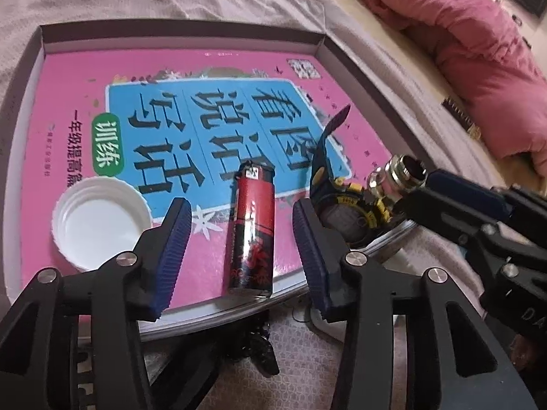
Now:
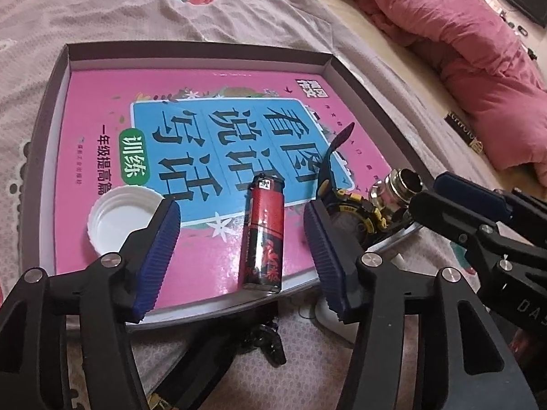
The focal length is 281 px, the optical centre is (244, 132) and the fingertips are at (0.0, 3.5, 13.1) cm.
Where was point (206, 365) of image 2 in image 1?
[193, 376]
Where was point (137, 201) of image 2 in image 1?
[109, 194]
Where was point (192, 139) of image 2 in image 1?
[172, 124]
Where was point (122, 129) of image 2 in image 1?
[96, 114]
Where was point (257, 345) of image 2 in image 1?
[246, 355]
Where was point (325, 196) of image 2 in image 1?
[320, 186]
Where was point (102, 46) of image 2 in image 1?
[78, 26]
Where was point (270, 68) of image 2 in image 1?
[259, 48]
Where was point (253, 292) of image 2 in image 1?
[240, 297]
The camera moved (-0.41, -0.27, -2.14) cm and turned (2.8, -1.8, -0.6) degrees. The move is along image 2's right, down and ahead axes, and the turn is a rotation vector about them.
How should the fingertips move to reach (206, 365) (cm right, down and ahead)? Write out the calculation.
Same point in image 1: (193, 376)
Lens distortion: too large to triangulate
Depth by eye: about 10.0 cm
Right of the camera: about -1.8 cm
Down from the camera: about 11.3 cm
Offset = (right, down, depth) - fingertips = (-1.8, 11.3, 10.0) - (0.0, 3.5, 13.1) = (-1.8, 7.8, -3.1) cm
Between the fingers? no
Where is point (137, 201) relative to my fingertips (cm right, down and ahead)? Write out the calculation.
Same point in image 1: (109, 194)
Lens distortion: too large to triangulate
Depth by eye: about 14.7 cm
Right of the camera: about -6.0 cm
Down from the camera: about 3.9 cm
Offset = (right, down, depth) - fingertips = (-6.0, 3.9, 14.7) - (0.0, 3.5, 13.1) = (-6.0, 0.4, 1.6) cm
Between the fingers? no
